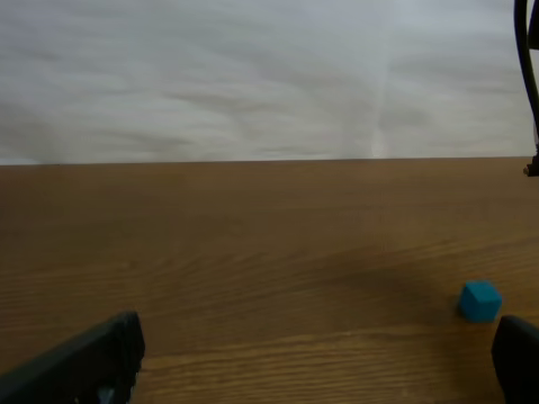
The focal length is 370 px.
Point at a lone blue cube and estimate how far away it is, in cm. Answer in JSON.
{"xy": [479, 302], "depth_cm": 33.2}
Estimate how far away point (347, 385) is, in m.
0.278
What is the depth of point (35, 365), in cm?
6.8
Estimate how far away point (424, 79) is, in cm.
62.3
